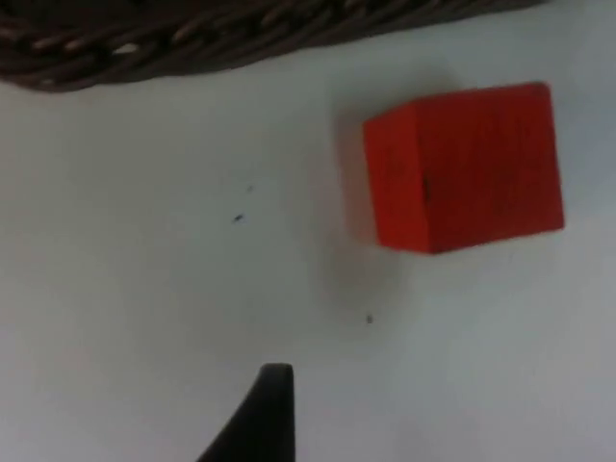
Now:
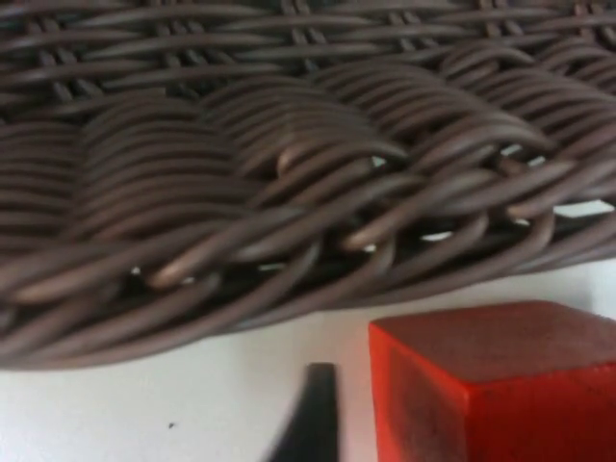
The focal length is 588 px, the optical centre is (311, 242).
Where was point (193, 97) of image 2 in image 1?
out of view
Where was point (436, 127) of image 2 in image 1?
out of view
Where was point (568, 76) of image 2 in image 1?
out of view
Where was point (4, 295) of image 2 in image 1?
[208, 27]
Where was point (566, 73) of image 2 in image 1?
out of view
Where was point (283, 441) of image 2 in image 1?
on the gripper
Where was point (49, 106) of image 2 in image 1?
out of view
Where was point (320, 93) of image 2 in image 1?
out of view
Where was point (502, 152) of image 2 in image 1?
out of view
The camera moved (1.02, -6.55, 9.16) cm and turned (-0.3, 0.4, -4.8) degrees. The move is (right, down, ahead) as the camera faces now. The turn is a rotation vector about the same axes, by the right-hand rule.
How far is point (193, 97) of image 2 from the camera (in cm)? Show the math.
In image 1: out of view, so can't triangulate
Depth by eye ~ 11.5 cm
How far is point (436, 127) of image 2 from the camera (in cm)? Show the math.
In image 1: out of view, so can't triangulate
Depth by eye ~ 9.3 cm
